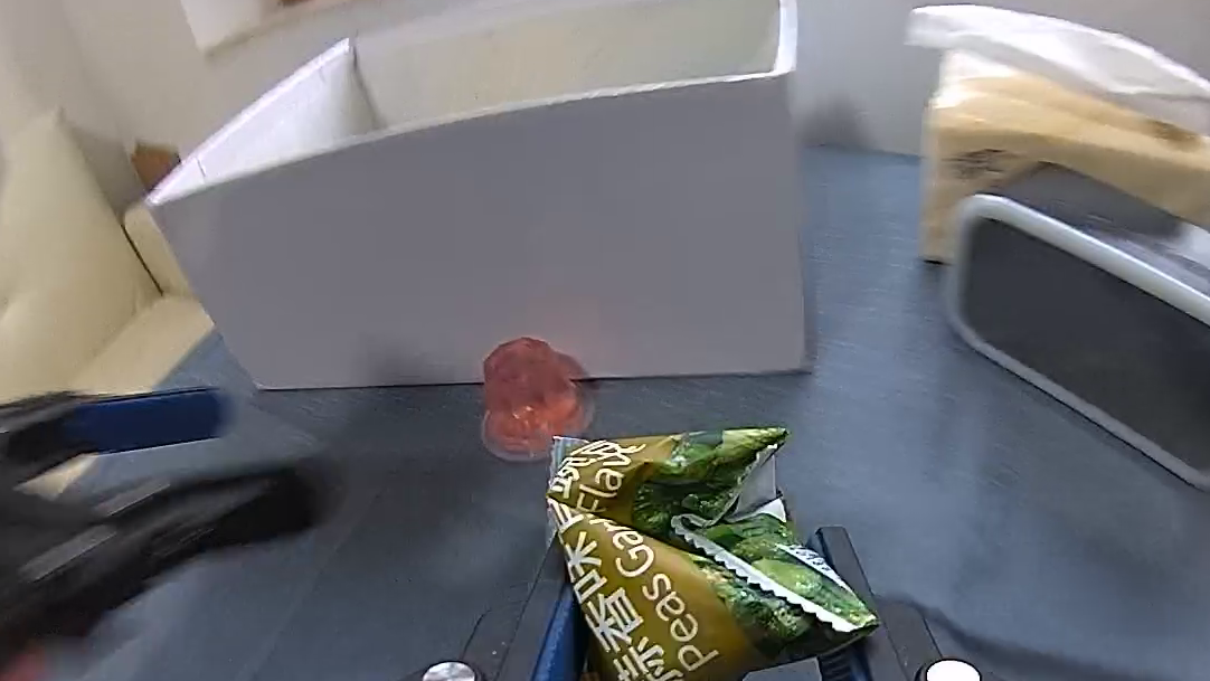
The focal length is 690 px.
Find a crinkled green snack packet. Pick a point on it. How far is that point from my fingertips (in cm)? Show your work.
Where the fingertips would meet: pixel (699, 561), depth ≈ 12.9 cm
Crinkled green snack packet: pixel (697, 585), depth ≈ 9.3 cm
Ahead = object depth − fingertip depth = 9.3 − 12.9 = -3.6 cm
Right of the fingertips ≈ -0.1 cm
Down from the fingertips ≈ -0.7 cm
Straight-line distance = √(ahead² + right² + down²) = √((-3.6)² + (-0.1)² + (-0.7)²) = 3.7 cm
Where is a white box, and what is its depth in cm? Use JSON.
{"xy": [579, 166], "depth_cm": 20.8}
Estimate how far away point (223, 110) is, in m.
0.763
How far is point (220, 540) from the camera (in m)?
0.114
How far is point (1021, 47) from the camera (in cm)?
22.3
